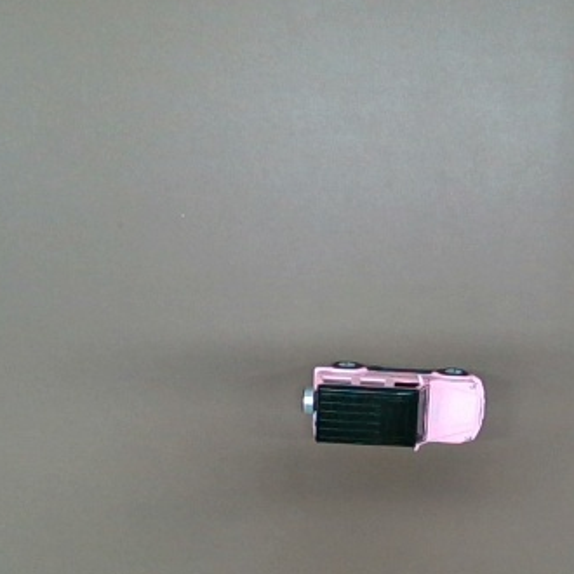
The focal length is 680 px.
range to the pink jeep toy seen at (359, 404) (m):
0.46
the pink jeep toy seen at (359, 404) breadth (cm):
5
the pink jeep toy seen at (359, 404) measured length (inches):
5
